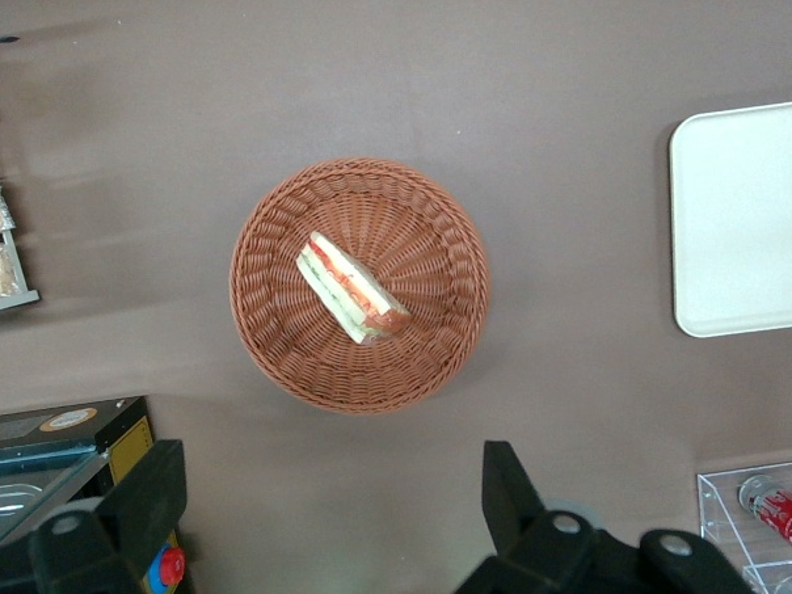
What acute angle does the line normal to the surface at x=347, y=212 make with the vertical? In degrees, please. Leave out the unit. 1
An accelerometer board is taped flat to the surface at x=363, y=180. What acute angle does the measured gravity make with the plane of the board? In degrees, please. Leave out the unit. 28
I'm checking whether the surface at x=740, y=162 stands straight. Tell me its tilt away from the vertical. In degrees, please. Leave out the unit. 89
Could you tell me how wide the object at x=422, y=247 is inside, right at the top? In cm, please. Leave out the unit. 27.5
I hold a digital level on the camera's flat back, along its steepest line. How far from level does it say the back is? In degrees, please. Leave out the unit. 11
